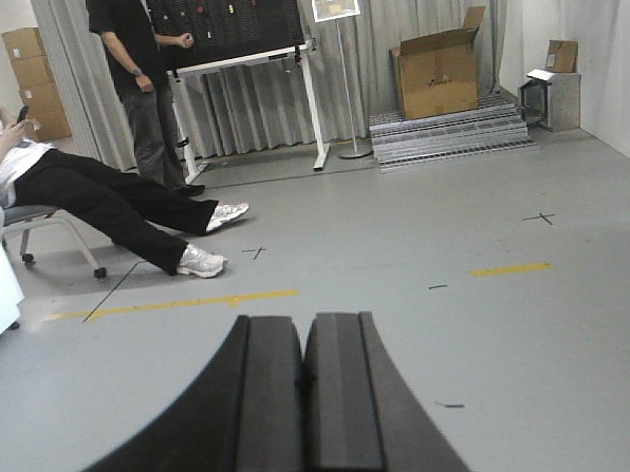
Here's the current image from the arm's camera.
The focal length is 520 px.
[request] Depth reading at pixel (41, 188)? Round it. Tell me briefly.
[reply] Roughly 234 centimetres from the viewpoint.
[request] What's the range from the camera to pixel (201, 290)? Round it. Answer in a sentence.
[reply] The camera is 223 centimetres from pixel (201, 290).
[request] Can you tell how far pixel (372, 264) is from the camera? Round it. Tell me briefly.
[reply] 219 centimetres from the camera.
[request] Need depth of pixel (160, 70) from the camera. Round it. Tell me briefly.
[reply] About 311 centimetres from the camera.
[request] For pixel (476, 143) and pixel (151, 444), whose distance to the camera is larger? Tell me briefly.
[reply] Probably pixel (476, 143).
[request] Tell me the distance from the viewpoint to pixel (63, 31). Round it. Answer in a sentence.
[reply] The camera is 409 centimetres from pixel (63, 31).
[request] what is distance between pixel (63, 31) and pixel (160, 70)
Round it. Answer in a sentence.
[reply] The distance is about 158 centimetres.
